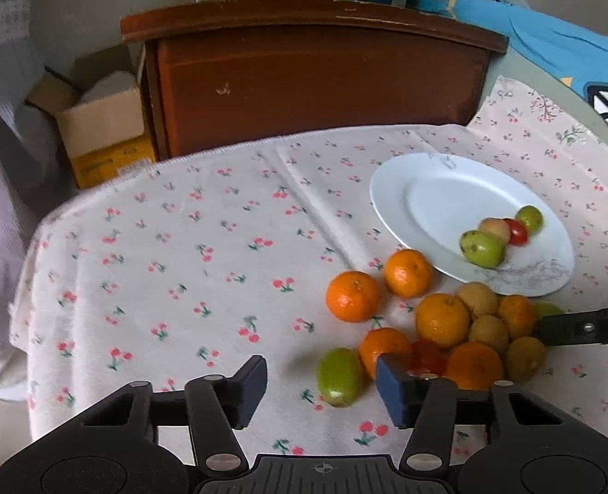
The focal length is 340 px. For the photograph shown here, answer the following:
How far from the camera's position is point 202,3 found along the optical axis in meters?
0.238

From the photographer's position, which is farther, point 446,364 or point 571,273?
point 571,273

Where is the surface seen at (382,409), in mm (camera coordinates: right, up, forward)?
(40, -83, 160)

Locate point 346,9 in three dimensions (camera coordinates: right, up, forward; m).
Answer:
(0.039, 0.242, 0.285)

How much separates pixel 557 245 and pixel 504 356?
162 mm

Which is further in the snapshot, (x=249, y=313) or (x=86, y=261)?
(x=86, y=261)

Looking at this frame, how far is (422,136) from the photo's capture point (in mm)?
412

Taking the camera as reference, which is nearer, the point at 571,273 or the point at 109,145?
the point at 571,273

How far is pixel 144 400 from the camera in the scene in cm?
7.9

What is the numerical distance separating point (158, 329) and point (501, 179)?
0.359 m

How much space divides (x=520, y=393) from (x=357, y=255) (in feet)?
0.574

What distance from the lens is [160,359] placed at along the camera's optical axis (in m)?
0.176

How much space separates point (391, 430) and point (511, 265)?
6.81 inches

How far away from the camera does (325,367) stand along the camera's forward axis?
160mm

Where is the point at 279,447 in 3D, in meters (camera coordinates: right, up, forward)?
(-0.013, -0.095, 0.143)

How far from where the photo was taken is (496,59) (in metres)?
0.404

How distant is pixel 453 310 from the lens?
18.0 centimetres

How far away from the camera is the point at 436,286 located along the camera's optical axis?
0.727ft

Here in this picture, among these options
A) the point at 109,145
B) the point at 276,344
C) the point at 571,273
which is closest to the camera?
the point at 276,344

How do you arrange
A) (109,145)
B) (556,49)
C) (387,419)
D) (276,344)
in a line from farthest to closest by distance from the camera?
(109,145), (556,49), (276,344), (387,419)

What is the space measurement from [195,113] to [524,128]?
1.370 feet

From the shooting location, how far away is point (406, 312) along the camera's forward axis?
207 millimetres

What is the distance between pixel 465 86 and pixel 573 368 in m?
0.408
